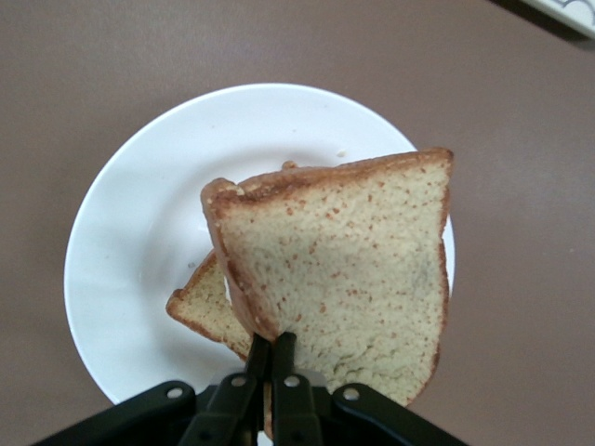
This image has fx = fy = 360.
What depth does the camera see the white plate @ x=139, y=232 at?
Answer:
I'd estimate 19.9 cm.
